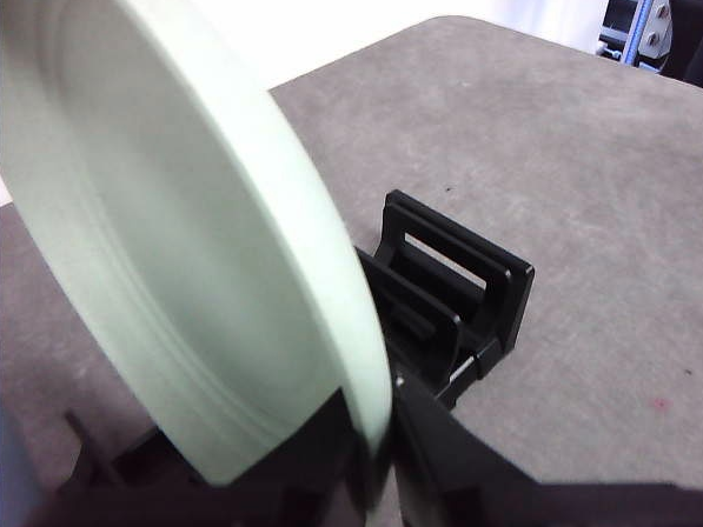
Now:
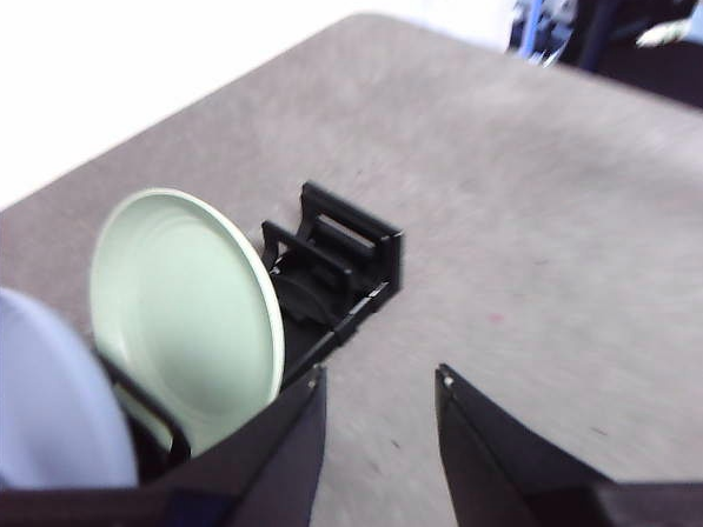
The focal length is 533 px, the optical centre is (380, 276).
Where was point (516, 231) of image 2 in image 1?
[668, 278]
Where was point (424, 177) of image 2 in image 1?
[534, 200]
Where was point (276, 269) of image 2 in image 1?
hidden
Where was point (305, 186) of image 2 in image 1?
[390, 197]
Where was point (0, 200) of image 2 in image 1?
[4, 194]
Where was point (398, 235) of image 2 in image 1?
[528, 272]
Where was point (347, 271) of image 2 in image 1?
[456, 319]
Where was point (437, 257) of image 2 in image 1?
[561, 306]
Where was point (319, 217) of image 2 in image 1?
[405, 237]
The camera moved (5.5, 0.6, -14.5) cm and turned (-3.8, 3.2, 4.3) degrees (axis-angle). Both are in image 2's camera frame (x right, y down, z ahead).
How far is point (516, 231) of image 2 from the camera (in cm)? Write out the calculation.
In image 1: (668, 278)
Lens distortion: small
Corrected for the turn = (668, 278) rotated by (3.8, -3.2, -4.3) degrees = (630, 223)
Shift in x = 630 - 516 = 114 px
Pixels from centre = 630 - 380 = 250 px
Depth = (focal length * move right - pixels from centre * move ahead) / shift = (533 * 5.5 - 250 * (-14.5)) / 114 = (2931.5 - (-3625)) / 114 = 6556.5 / 114 = 57.5 cm
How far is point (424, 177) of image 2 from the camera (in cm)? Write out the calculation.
In image 1: (534, 200)
Lens distortion: small
Corrected for the turn = (534, 200) rotated by (3.8, -3.2, -4.3) degrees = (497, 155)
Shift in x = 497 - 424 = 73 px
Pixels from centre = 497 - 380 = 117 px
Depth = (focal length * move right - pixels from centre * move ahead) / shift = (533 * 5.5 - 117 * (-14.5)) / 73 = (2931.5 - (-1696.5)) / 73 = 4628 / 73 = 63.4 cm
